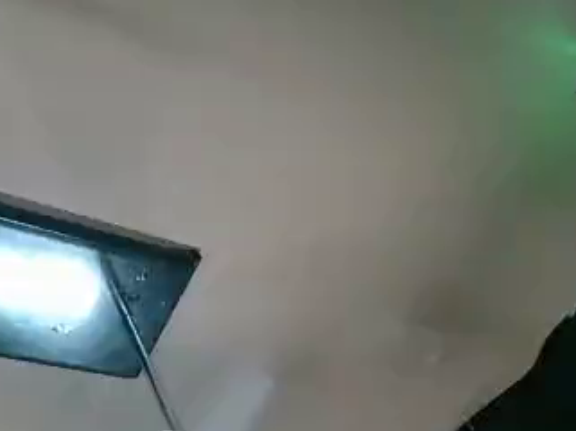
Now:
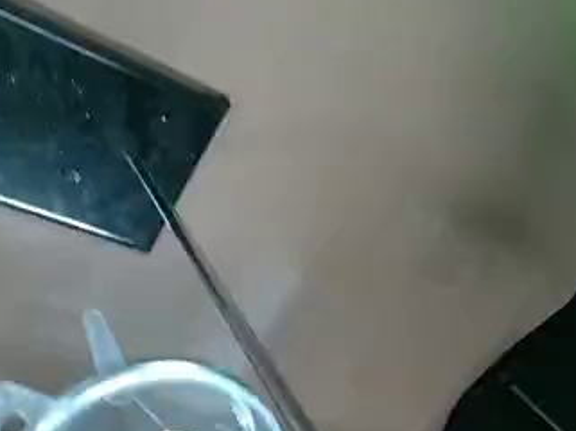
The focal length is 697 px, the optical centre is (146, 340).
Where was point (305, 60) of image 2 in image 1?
[267, 212]
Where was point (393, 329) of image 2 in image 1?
[366, 410]
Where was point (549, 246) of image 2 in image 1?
[506, 329]
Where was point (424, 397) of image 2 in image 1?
out of view
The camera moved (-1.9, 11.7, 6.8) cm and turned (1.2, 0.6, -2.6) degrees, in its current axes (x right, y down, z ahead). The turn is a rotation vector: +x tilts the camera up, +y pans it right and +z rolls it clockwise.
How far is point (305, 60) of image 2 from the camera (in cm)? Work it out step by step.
Match in image 1: (267, 212)
Lens distortion: small
With the camera's turn undone = (267, 212) rotated by (-1.2, -0.6, 2.6) degrees = (264, 233)
Parallax in y = 233 − 60 = 173 px
Pixels from centre = 233 − 340 = -107 px
Depth = (focal length × move down − pixels from centre × move ahead) ÷ parallax = (697 × 11.7 − (-107) × 6.8) ÷ 173 = (8154.9 − (-727.6)) ÷ 173 = 8882.5 ÷ 173 = 51.3 cm
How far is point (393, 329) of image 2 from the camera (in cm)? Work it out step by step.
Match in image 1: (366, 410)
Lens distortion: small
With the camera's turn undone = (366, 410) rotated by (-1.2, -0.6, 2.6) degrees = (355, 434)
Parallax in y = 434 − 329 = 105 px
Pixels from centre = 434 − 340 = 94 px
Depth = (focal length × move down − pixels from centre × move ahead) ÷ parallax = (697 × 11.7 − 94 × 6.8) ÷ 105 = (8154.9 − 639.2) ÷ 105 = 7515.7 ÷ 105 = 71.6 cm
